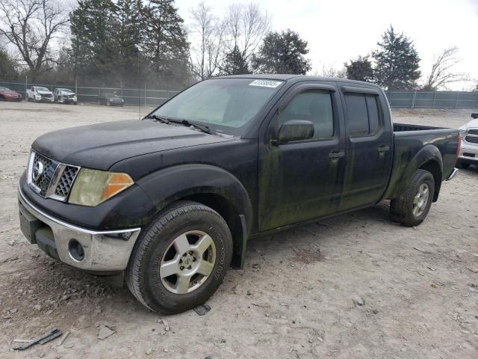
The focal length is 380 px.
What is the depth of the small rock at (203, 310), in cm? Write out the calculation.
Edges: (196, 313), (209, 305)
Real span ≈ 11.8 cm
Span in the image = √((209 − 196)² + (313 − 305)²) = 15 px
Depth = focal length × real span ÷ span in the image = 380 × 11.8 ÷ 15 = 298.9 cm
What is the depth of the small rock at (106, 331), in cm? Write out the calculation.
Edges: (98, 331), (114, 331)
Real span ≈ 11.4 cm
Span in the image = 114 − 98 = 16 px
Depth = focal length × real span ÷ span in the image = 380 × 11.4 ÷ 16 = 270.8 cm
